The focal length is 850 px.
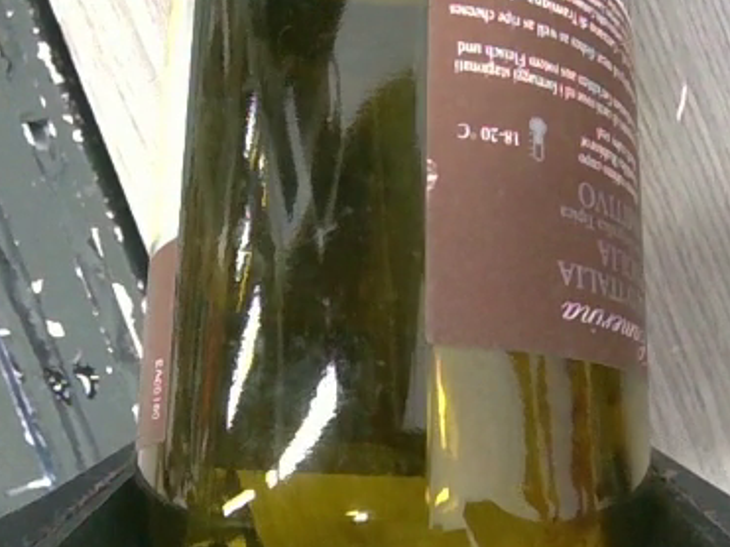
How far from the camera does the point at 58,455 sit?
0.303 metres

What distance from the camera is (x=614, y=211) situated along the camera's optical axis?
11.3cm

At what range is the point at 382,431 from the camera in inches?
3.69

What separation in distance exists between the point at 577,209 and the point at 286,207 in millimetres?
36

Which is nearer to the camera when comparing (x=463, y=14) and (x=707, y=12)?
(x=463, y=14)

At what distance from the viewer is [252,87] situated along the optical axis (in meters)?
0.109

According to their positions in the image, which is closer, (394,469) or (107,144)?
(394,469)

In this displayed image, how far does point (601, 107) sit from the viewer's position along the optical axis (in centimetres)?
11.4

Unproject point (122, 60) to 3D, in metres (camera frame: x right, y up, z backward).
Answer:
(-0.080, 0.070, -0.294)

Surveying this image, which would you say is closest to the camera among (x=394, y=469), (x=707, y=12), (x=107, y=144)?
(x=394, y=469)

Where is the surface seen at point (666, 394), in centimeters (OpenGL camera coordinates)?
(9.1, -3.7, -25.1)

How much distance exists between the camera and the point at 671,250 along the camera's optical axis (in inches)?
9.84

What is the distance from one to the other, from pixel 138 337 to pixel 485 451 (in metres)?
0.221

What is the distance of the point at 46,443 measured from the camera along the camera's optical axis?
30.4cm

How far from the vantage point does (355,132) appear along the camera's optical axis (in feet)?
0.338

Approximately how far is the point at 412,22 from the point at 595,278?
3.9cm

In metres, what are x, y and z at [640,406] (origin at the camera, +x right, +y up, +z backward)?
(0.038, -0.018, -0.114)

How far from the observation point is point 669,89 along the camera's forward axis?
9.82 inches

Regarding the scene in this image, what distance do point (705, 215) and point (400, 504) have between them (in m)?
0.188

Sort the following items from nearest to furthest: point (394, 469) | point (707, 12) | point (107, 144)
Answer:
point (394, 469), point (707, 12), point (107, 144)

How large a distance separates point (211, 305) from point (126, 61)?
212 mm

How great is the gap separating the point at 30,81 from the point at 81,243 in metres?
0.058

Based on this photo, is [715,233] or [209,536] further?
[715,233]
